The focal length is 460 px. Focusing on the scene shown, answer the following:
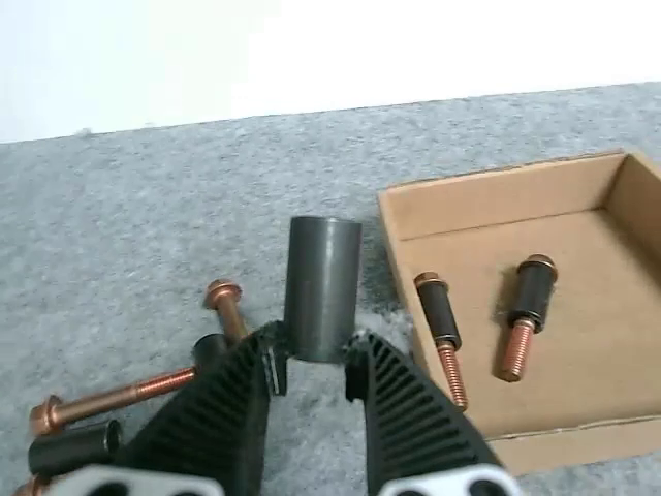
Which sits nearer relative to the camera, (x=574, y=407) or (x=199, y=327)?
(x=574, y=407)

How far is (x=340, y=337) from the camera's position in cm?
12.1

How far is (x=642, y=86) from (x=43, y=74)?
1.761ft

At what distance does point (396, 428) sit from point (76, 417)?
0.622 feet

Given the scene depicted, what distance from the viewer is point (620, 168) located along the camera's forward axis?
0.917 ft

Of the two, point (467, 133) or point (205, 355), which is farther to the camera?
point (467, 133)

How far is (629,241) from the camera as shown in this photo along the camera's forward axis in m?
0.27

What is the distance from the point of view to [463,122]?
0.40 m

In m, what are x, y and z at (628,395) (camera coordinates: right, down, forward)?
(0.125, 0.064, 0.205)

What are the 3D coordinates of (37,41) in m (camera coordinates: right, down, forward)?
(-0.259, -0.176, 0.394)

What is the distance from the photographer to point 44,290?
292 millimetres

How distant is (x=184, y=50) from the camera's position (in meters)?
0.40

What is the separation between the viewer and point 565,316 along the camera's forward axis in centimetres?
23.9

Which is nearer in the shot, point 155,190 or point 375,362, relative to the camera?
point 375,362

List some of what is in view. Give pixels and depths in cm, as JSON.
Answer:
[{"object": "cardboard box", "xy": [497, 203], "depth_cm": 28.4}, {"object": "dark sleeve", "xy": [322, 284], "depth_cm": 12.1}]

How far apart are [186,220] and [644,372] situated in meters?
0.29

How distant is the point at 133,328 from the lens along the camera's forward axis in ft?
0.86

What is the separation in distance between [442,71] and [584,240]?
0.708 feet
